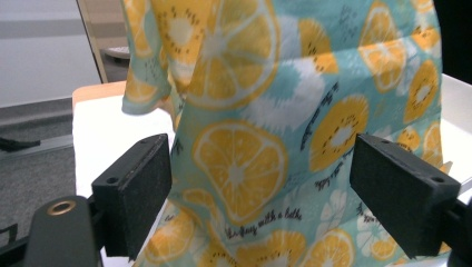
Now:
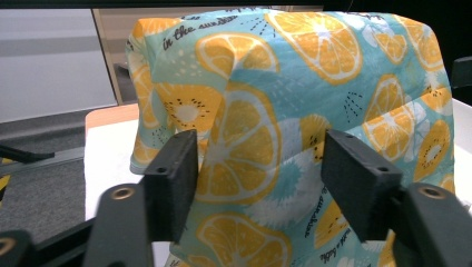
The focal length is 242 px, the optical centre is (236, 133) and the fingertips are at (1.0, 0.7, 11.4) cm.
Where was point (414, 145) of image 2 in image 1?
[406, 79]
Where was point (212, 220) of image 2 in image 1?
[208, 133]
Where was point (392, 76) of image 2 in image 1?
[384, 4]
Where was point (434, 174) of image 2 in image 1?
[423, 118]
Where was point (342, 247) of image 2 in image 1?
[335, 178]
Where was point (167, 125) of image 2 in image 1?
[158, 59]
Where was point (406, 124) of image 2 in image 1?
[399, 55]
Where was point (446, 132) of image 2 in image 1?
[435, 75]
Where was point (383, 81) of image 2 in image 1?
[376, 7]
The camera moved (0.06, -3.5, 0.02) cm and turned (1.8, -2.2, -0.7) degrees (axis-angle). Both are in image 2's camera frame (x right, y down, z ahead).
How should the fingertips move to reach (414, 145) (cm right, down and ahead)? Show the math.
Match in image 1: (406, 79)
Lens distortion: small
With the camera's turn undone = (406, 79) rotated by (-1.8, 2.2, 0.7) degrees = (420, 88)
Shift in y = 88 - 145 = -57 px
Pixels from centre = 88 - 133 = -45 px
Depth = (focal length * move down - pixels from centre * move ahead) / shift = (242 * (-3.5) - (-45) * 0.02) / (-57) = (-847 - (-0.9)) / (-57) = -846.1 / (-57) = 14.8 cm
Right of the camera = (x - centre x) * depth / focal length = (414 - 236) * 14.8 / 242 = 10.9 cm
Down from the camera = (y - centre y) * depth / focal length = (145 - 133) * 14.8 / 242 = 0.7 cm
From the fingertips = (right, down, depth) - fingertips = (10.9, 0.7, 14.8) - (1.0, 0.7, 11.4) = (9.9, 0.0, 3.4) cm
Between the fingers? no
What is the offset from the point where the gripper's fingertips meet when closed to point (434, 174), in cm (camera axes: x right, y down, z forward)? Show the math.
Match in image 1: (423, 118)
Lens distortion: small
With the camera's turn undone = (423, 118) rotated by (-1.8, 2.2, 0.7) degrees = (438, 128)
Shift in y = 128 - 174 = -46 px
Pixels from centre = 128 - 133 = -5 px
Depth = (focal length * move down - pixels from centre * move ahead) / shift = (242 * (-3.5) - (-5) * 0.02) / (-46) = (-847 - (-0.1)) / (-46) = -846.9 / (-46) = 18.4 cm
Right of the camera = (x - centre x) * depth / focal length = (434 - 236) * 18.4 / 242 = 15.1 cm
Down from the camera = (y - centre y) * depth / focal length = (174 - 133) * 18.4 / 242 = 3.1 cm
From the fingertips = (right, down, depth) - fingertips = (15.1, 3.1, 18.4) - (1.0, 0.7, 11.4) = (14.1, 2.4, 7.0) cm
Between the fingers? no
